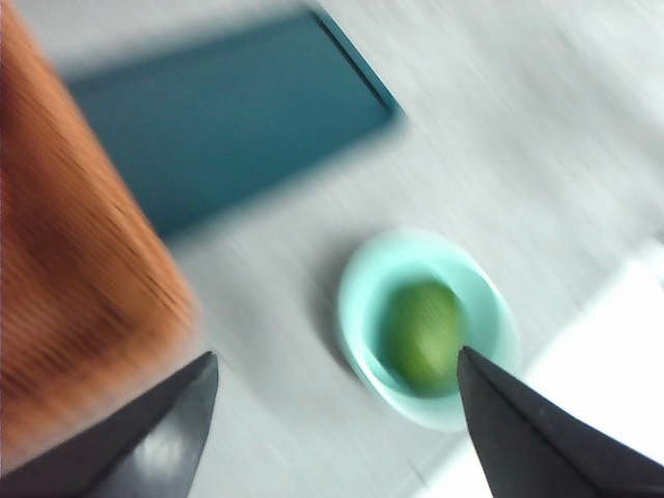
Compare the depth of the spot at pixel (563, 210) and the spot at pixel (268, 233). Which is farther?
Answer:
the spot at pixel (563, 210)
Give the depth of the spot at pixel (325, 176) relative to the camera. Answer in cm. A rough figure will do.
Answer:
39 centimeters
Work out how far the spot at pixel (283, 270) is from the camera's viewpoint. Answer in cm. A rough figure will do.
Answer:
35 centimeters
